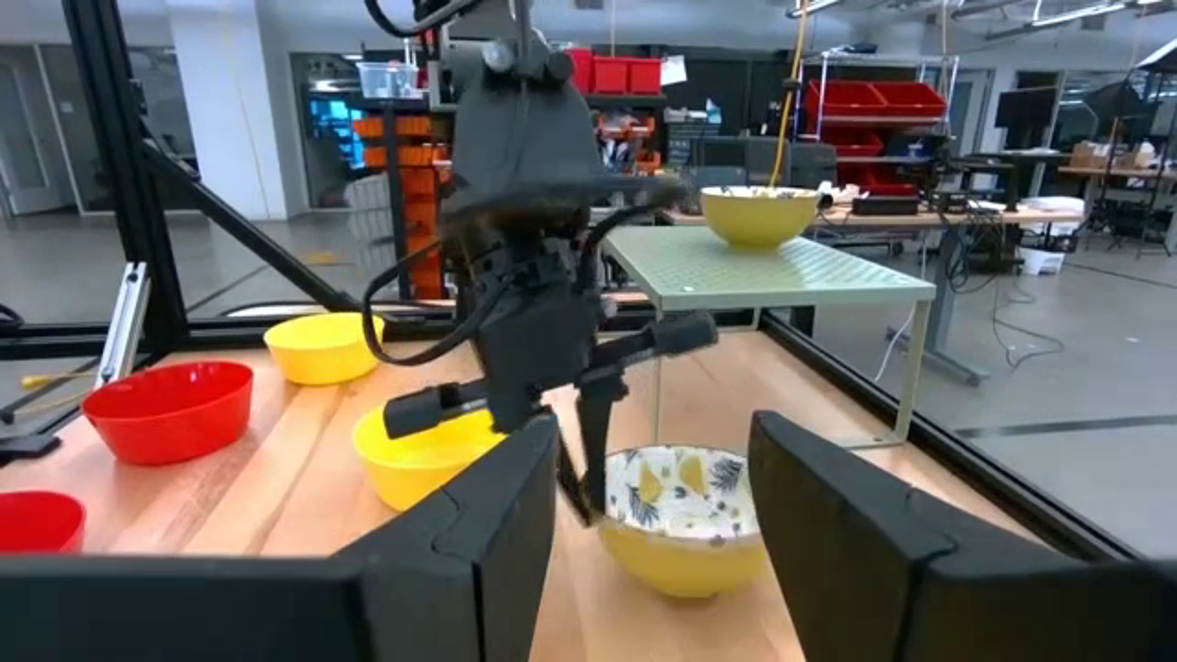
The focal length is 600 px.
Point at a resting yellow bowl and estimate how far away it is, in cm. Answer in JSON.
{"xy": [758, 219], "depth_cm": 53.9}
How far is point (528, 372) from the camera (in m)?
0.30
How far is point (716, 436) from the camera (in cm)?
50.9
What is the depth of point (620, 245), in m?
0.61
